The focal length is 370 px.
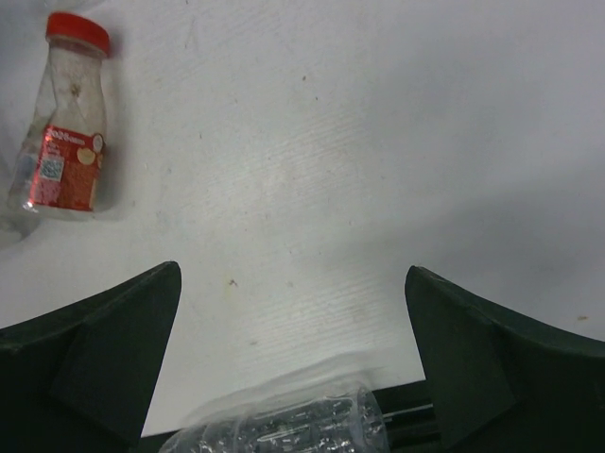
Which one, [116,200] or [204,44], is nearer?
[204,44]

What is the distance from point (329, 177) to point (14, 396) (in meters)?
0.217

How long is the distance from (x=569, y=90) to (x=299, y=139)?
0.169 metres

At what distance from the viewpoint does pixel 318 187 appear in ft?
0.860

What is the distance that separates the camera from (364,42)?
0.245 m

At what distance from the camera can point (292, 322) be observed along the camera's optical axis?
0.907 ft

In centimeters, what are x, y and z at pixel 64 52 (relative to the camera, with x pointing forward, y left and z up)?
(26.1, 16.7, 12.3)

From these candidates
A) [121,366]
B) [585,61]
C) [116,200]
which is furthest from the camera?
[116,200]

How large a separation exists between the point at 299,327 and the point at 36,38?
32.2cm

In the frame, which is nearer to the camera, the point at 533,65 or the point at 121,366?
the point at 121,366

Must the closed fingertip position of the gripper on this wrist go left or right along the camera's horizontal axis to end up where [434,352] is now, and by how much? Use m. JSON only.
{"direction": "right", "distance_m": 0.045}

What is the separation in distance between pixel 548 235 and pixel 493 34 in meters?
0.129

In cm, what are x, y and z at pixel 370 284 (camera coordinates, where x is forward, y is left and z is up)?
(26.0, -4.8, -4.1)

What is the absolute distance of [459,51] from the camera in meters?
0.232

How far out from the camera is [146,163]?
294mm

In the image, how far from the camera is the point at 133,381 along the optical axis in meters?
0.107

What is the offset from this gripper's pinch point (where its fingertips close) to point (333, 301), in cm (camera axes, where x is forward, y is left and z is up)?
(11.8, -2.6, -3.6)

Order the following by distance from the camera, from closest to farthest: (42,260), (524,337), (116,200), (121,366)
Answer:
1. (524,337)
2. (121,366)
3. (116,200)
4. (42,260)

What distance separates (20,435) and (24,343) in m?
0.017

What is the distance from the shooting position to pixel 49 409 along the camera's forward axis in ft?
0.234

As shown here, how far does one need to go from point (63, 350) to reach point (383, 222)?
20.8cm

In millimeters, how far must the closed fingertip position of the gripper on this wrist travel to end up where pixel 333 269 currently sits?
119

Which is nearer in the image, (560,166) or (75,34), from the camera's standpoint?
(560,166)

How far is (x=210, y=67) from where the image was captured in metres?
0.273

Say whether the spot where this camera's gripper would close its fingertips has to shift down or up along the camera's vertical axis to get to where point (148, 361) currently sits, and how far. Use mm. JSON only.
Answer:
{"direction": "down", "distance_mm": 25}

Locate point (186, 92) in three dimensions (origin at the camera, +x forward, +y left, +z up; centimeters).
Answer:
(28.0, 8.6, 10.1)

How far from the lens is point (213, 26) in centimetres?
27.0
